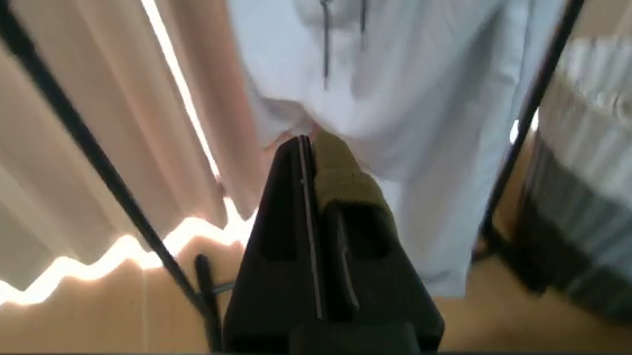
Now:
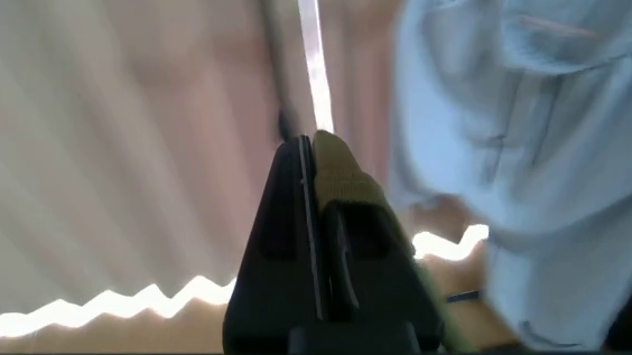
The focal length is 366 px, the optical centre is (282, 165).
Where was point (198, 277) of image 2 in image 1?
[61, 258]
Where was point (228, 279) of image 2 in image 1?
[93, 256]
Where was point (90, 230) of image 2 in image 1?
out of view
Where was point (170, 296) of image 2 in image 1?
[24, 286]
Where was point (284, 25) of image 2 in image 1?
out of view
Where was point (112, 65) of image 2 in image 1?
out of view
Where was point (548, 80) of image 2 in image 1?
out of view
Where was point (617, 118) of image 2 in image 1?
out of view
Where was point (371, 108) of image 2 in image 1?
[213, 11]
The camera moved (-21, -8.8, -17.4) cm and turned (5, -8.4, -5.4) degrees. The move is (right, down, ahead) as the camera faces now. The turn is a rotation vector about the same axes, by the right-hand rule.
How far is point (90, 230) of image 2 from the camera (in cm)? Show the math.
Match in image 1: out of view, so can't triangulate
Depth ≈ 100.6 cm
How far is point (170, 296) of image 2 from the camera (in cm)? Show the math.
Match in image 1: (24, 286)
Lens distortion: small
Without the rotation = (24, 286) rotated by (-5, 8.4, 5.4) degrees = (81, 289)
Shift in x = 81 − 170 = -89 px
Pixels from centre = 81 − 282 = -201 px
Depth = (focal length × move right − pixels from centre × move ahead) / shift = (366 × (-21) − (-201) × (-17.4)) / (-89) = (-7686 − 3497.4) / (-89) = -11183.4 / (-89) = 125.7 cm
